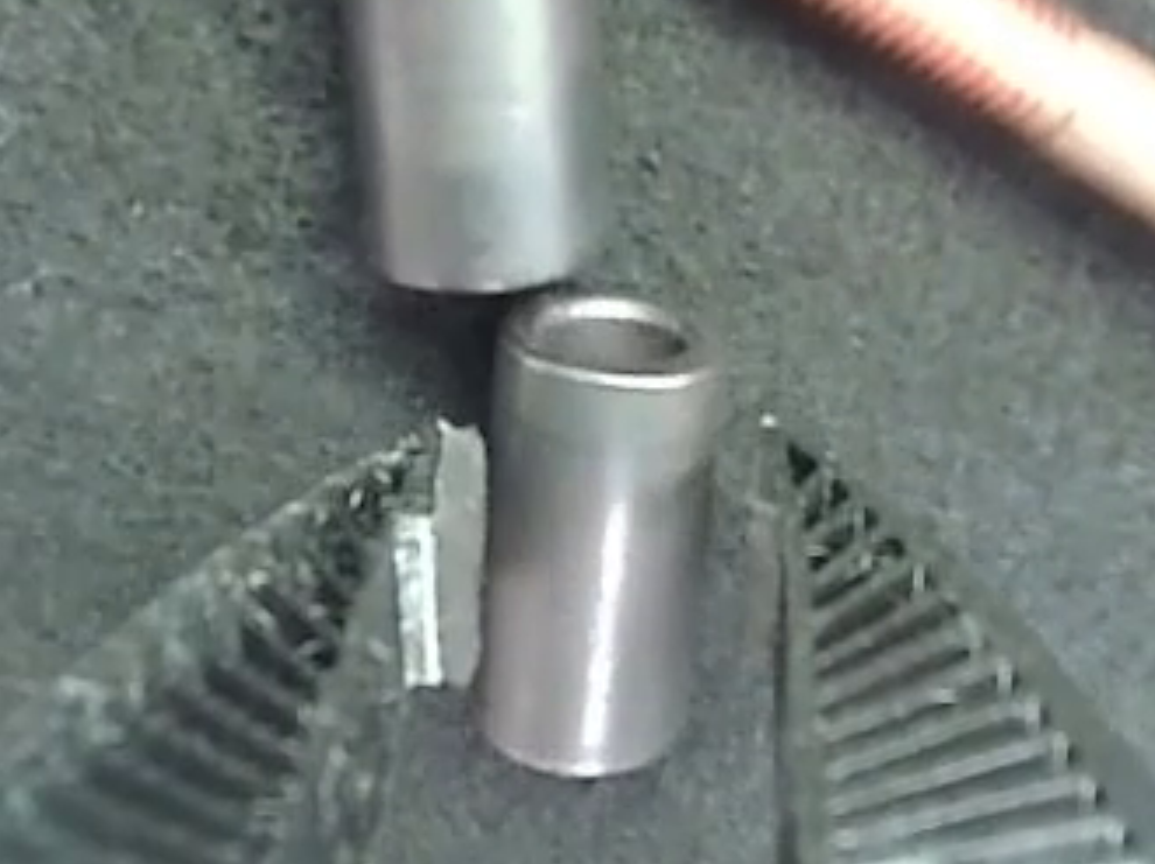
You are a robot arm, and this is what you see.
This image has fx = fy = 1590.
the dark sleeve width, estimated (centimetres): 1.6
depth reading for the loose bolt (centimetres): 11.9
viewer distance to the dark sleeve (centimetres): 11.8
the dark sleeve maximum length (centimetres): 3.8
